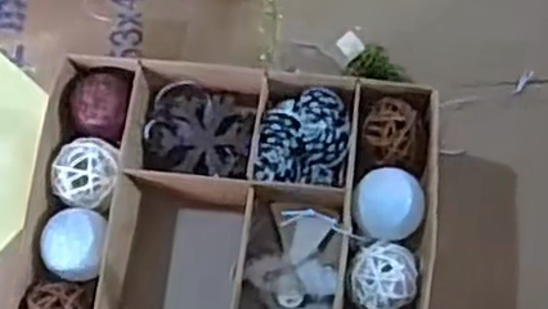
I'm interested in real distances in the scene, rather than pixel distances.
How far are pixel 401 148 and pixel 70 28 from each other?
254 millimetres

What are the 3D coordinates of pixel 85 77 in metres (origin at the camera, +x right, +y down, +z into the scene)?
(-0.105, -0.042, 0.478)

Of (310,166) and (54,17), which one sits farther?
(54,17)

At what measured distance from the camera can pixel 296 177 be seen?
0.463 metres

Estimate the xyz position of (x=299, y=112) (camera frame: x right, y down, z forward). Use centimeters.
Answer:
(1.4, -2.3, 46.2)

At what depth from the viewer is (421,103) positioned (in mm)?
460

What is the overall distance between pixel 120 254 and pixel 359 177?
13.5 cm

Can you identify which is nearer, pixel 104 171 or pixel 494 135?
pixel 104 171

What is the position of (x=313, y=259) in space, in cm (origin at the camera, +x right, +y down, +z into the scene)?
(2.1, 5.7, 46.2)

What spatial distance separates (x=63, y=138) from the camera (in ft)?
1.568

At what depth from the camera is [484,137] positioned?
1.755 feet

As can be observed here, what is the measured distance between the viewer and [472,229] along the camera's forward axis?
1.660 feet

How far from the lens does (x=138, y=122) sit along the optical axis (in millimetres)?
470

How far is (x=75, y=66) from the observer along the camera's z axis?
0.481m

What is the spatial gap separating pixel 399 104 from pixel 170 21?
18.8 cm

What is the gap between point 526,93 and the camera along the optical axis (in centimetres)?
53.6

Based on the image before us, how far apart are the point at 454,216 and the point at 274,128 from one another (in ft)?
0.428

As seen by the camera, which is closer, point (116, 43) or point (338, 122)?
point (338, 122)

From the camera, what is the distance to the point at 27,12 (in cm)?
58.3

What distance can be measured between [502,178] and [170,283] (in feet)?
0.685

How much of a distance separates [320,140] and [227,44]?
12.8cm
